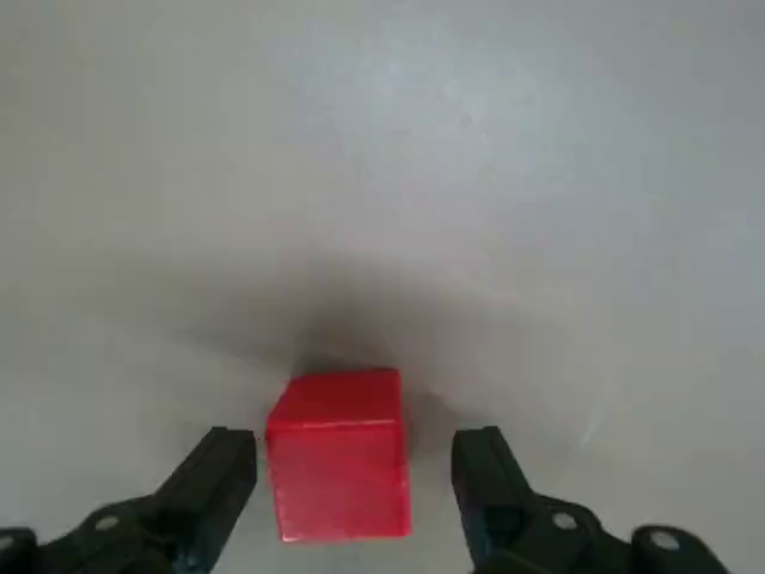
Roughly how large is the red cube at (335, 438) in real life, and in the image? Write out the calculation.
True span ≈ 6.4 cm
Endpoints: (330, 374), (343, 540)
Apparent span = √((343 - 330)² + (540 - 374)²) = 167 px
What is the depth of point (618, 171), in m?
0.190
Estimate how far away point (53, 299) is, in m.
0.201
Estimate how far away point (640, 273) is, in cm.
19.7
